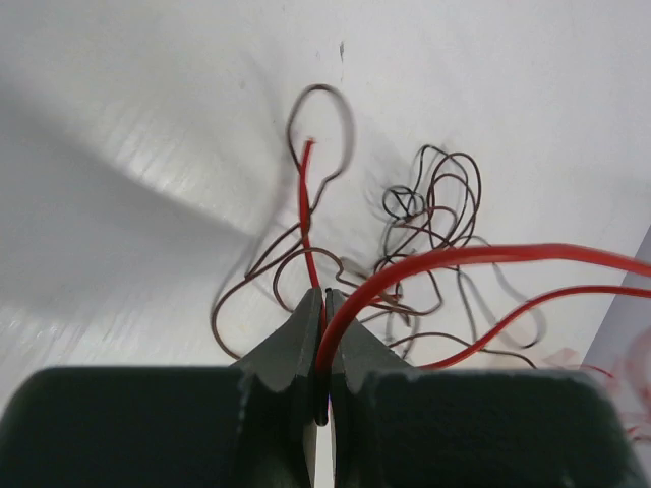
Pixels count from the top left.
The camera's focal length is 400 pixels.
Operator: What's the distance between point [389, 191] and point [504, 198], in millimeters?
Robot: 143
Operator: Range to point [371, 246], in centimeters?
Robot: 22.3
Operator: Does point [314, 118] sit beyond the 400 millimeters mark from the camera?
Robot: Nope.
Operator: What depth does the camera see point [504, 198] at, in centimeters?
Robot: 31.4
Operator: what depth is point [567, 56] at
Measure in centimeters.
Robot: 30.9
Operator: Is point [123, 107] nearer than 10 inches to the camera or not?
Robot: Yep.
